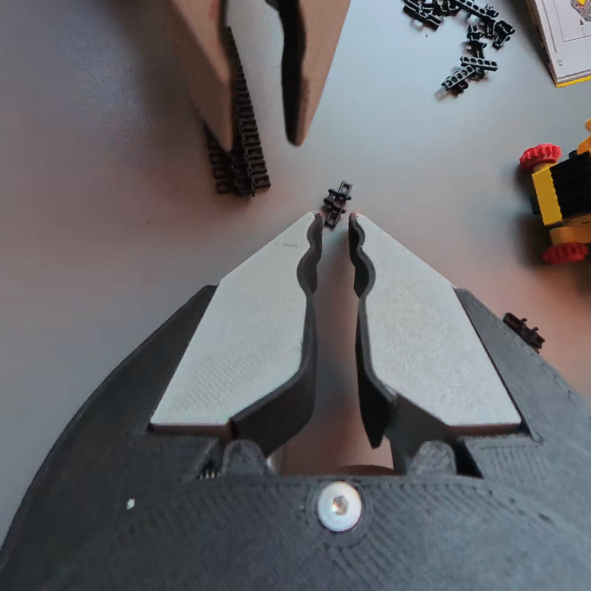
Pixel <39, 180> is how far from the camera? Report lengths in inches. No need to be exact.

6

Camera-to-pixel <91, 105> range? Report lengths in inches. No need to be exact.

6

How far do you reckon pixel <564, 226> is from pixel <91, 105>? Report lengths in inches. No need to be exact.

8

